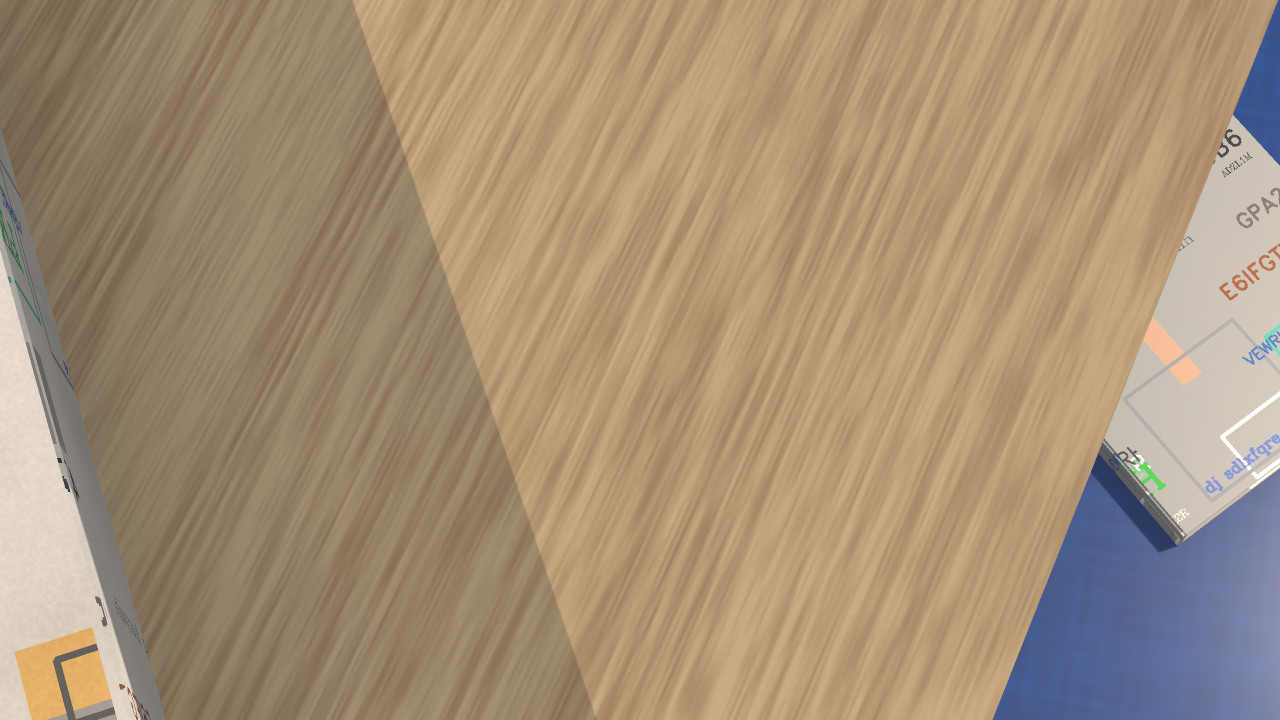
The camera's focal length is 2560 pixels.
Q1. In this picture, how far from the camera is the spot at (765, 718), in cm? Say it as you would aloud.
A1. forty-one centimetres

Q2. camera distance: the spot at (916, 238) less than the spot at (1256, 302)?
A2. yes

Q3. 20 centimetres — is the spot at (808, 703) closer than that to the camera?
A3. no

